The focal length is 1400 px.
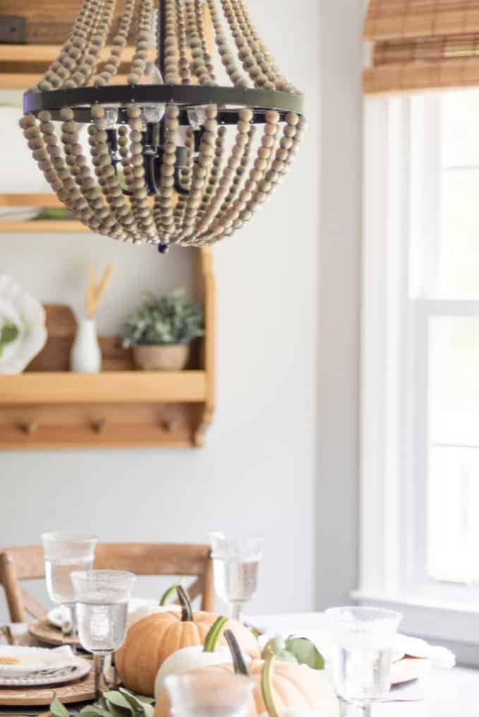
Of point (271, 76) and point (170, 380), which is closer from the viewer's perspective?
point (271, 76)

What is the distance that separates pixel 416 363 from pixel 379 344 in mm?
104

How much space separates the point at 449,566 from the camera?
3527 mm

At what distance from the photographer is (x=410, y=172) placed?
354cm

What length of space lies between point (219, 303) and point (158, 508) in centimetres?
55

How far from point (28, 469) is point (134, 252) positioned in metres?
0.61

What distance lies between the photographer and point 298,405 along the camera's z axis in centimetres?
365

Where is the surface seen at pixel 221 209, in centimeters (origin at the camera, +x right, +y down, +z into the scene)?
(-3, -21, 196)

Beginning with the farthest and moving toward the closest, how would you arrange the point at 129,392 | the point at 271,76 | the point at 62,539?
the point at 129,392 → the point at 62,539 → the point at 271,76

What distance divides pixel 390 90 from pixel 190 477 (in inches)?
42.7

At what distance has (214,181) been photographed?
75.4 inches

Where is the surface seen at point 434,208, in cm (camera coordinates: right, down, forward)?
(49, -37, 354)

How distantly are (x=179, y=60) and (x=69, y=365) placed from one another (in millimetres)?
1702

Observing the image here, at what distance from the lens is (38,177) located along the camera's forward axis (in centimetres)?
348

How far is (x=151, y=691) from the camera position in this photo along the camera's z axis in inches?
83.3

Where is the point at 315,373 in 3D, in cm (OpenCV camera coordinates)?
(20, 4, 365)

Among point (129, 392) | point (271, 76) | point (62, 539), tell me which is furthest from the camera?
point (129, 392)

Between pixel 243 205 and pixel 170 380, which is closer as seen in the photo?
pixel 243 205

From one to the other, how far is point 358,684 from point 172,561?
133cm

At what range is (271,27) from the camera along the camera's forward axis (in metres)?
3.60

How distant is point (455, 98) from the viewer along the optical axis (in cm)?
352

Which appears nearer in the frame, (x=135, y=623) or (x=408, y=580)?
(x=135, y=623)

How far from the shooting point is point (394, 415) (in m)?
3.56
